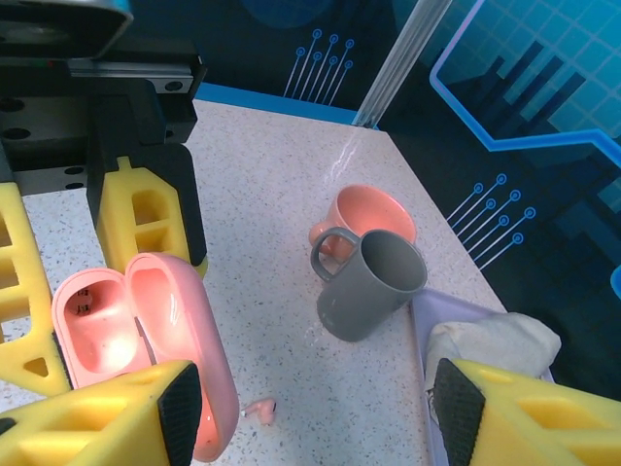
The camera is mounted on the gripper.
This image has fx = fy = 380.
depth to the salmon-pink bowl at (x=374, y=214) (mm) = 540
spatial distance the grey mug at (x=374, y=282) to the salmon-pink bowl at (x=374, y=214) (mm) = 193
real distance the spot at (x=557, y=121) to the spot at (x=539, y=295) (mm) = 256
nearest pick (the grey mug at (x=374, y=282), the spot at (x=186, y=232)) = spot at (x=186, y=232)
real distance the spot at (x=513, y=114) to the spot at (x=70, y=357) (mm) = 669
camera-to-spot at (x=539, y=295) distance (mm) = 561
